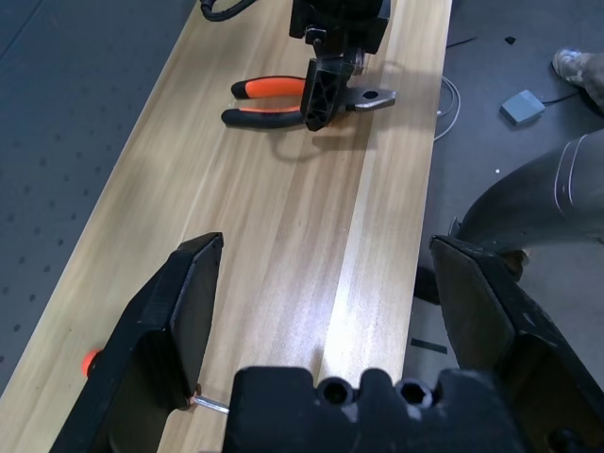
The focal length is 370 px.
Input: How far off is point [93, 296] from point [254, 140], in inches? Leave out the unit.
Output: 7.5
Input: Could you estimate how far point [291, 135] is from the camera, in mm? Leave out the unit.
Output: 335
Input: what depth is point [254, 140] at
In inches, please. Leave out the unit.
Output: 13.4
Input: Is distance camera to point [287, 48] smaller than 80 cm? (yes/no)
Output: Yes.
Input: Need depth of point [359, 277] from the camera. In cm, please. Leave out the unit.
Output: 27.2
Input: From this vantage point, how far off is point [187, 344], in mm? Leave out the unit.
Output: 92
